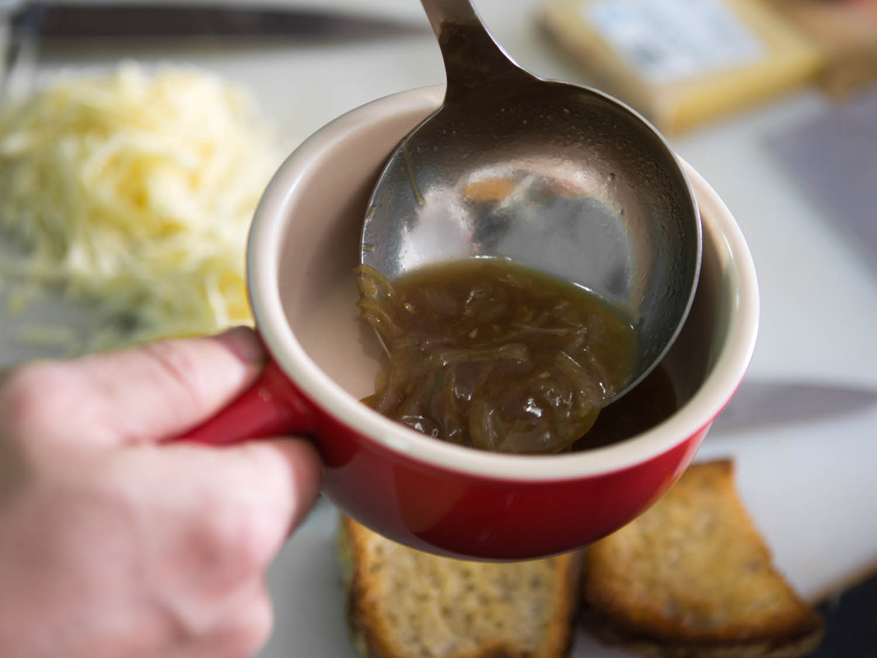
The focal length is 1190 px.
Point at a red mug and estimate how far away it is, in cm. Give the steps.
Position in the image: (424, 464)
Edges: (249, 289), (687, 464)
Span in the image = sqrt((687 - 249)^2 + (464 - 289)^2) = 472 px
True span: about 11.5 cm
Distance = focal length * true span / span in the image = 1190 * 11.5 / 472 = 29.0 cm
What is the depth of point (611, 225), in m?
0.35
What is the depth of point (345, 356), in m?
0.35
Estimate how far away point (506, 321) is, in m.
0.35
